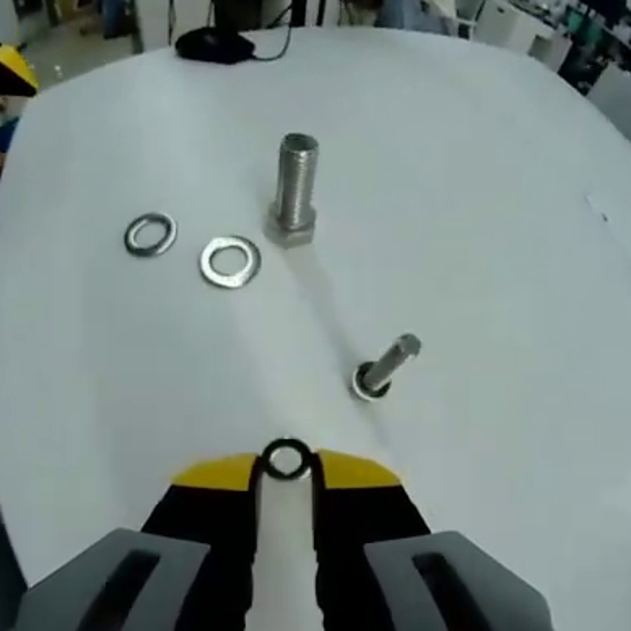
With the gripper opened to 1.7cm, will the small washer seen at x=223, y=243 fit between the fingers?
a) Yes b) No
b) No
Tell me the distance from the camera to the large bolt seen at x=291, y=213.
a) 18.9cm b) 38.8cm
a) 18.9cm
How far away does the black mouse seen at x=208, y=44 sit from the point where this was shot?
a) 32.9cm b) 68.5cm
a) 32.9cm
